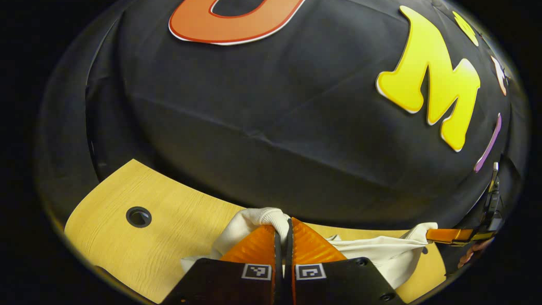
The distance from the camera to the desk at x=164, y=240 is 19.5 cm.
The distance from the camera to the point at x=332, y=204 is 30.4 cm.
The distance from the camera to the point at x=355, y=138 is 23.4 cm.
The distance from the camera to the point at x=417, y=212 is 31.0 cm.
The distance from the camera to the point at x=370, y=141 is 23.3 cm.
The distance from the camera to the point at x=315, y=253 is 8.0 cm.
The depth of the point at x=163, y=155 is 29.9 cm.
